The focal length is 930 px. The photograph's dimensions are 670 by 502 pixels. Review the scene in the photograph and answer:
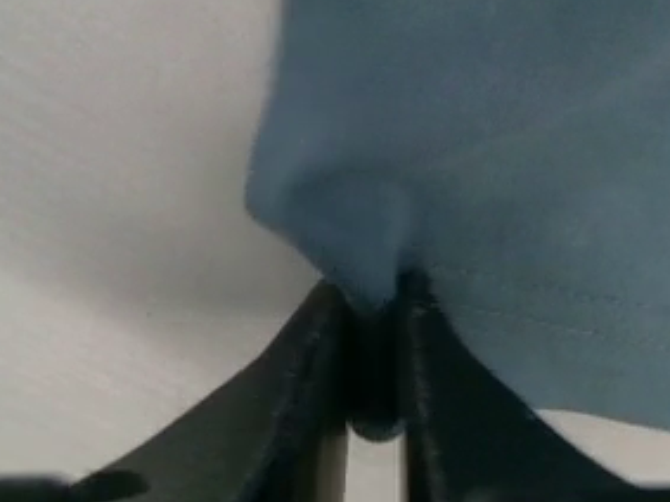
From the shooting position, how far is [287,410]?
0.097 meters

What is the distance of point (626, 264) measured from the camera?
147mm

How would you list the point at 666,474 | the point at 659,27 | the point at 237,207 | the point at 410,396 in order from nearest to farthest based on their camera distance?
the point at 410,396 < the point at 659,27 < the point at 237,207 < the point at 666,474

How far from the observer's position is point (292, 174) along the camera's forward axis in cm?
14.0

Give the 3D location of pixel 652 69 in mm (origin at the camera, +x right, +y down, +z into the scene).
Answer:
(46, -26, 128)

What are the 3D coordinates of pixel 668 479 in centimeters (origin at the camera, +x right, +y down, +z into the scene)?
(6.2, 4.3, 17.2)

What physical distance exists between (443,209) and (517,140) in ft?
0.052

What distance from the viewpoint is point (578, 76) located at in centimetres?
12.9

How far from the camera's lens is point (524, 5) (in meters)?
0.123

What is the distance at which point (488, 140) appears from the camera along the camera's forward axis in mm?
135

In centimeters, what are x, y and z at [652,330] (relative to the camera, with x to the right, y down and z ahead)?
(5.4, 1.3, 15.4)

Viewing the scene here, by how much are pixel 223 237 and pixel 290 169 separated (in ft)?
0.055

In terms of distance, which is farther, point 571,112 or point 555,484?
point 571,112

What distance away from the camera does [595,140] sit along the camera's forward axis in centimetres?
13.6

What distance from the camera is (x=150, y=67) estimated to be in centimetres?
13.2

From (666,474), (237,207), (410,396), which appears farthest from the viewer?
(666,474)

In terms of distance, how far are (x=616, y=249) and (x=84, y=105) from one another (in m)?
0.085

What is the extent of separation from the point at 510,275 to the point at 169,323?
0.056m

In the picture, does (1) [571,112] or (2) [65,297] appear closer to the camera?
(1) [571,112]

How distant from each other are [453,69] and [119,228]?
0.188 feet

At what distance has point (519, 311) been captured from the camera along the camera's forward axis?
5.98 inches

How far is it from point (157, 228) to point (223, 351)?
0.025 metres

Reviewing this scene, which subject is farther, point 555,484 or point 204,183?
point 204,183
